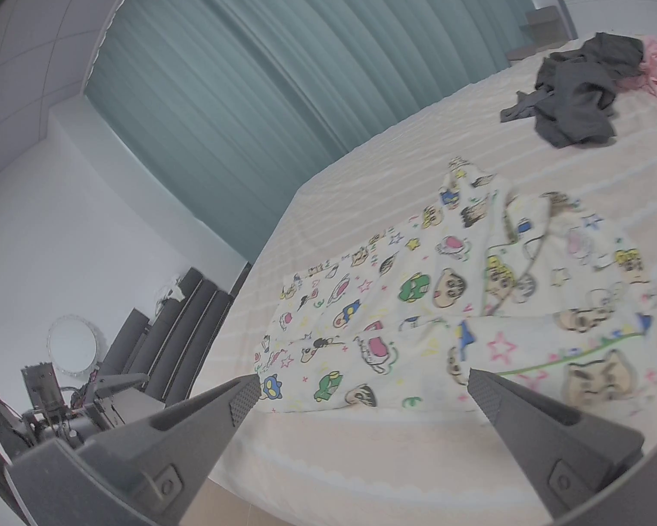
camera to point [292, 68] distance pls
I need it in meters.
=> around 1.177 m
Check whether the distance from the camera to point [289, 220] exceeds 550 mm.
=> yes
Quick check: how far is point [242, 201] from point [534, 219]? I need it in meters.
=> around 2.167 m
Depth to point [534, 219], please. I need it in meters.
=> around 0.185 m
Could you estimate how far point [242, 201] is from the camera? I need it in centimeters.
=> around 201.4 cm
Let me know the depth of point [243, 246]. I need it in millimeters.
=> around 2453 mm
